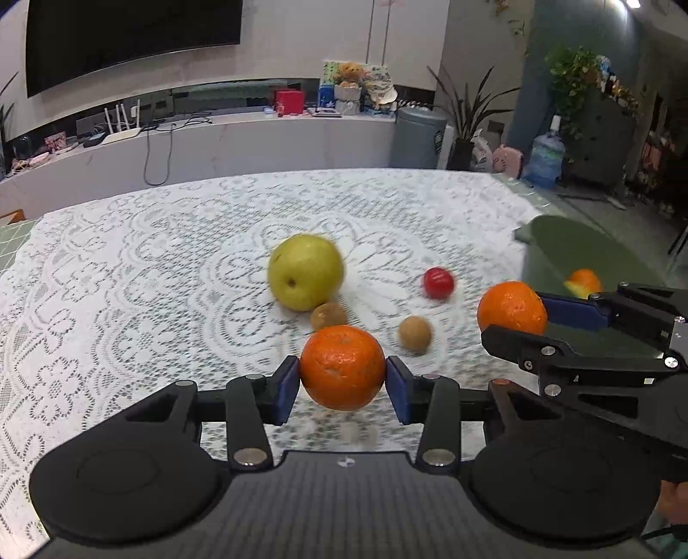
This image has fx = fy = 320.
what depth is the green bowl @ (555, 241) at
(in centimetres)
30.5 centimetres
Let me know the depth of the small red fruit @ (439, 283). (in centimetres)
28.1 centimetres
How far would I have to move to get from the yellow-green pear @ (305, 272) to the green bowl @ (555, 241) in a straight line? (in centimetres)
27.8 centimetres
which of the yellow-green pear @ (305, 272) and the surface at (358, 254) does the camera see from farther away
the surface at (358, 254)
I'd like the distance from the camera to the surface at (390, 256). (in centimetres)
33.9 centimetres
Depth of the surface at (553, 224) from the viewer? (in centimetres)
29.4 centimetres
